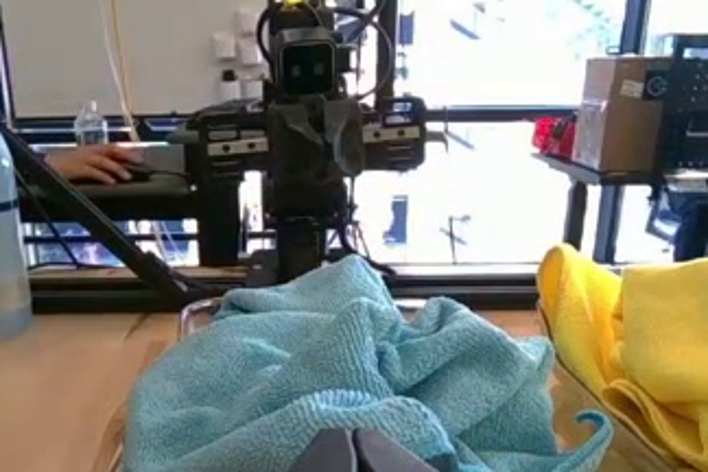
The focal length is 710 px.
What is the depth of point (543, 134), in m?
3.16
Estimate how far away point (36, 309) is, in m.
0.78
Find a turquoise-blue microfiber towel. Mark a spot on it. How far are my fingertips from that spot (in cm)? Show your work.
Where the fingertips would meet: at (356, 460), depth ≈ 10.9 cm
Turquoise-blue microfiber towel: at (309, 361), depth ≈ 25.7 cm
Forward = object depth - fingertip depth = 25.7 - 10.9 = 14.8 cm
Right of the fingertips ≈ -0.3 cm
Down from the fingertips ≈ -1.0 cm
Straight-line distance = √(forward² + right² + down²) = √(14.8² + (-0.3)² + (-1.0)²) = 14.8 cm
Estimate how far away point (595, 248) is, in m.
3.25
